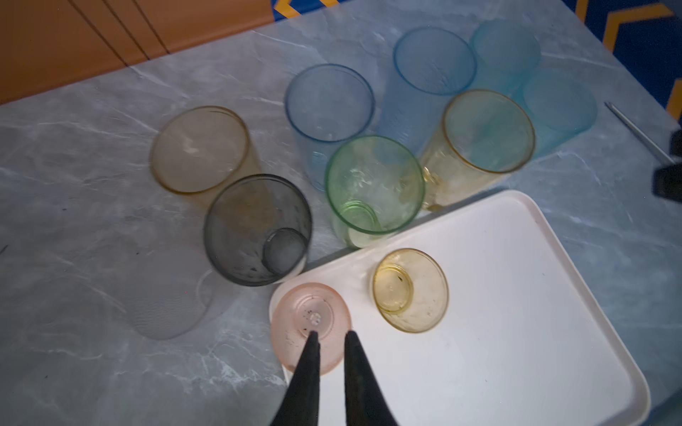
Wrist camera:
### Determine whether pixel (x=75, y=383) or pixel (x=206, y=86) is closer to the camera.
pixel (x=75, y=383)

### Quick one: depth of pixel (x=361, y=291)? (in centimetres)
30.3

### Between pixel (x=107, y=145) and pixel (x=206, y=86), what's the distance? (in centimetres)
16.7

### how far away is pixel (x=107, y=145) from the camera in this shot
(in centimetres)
35.9

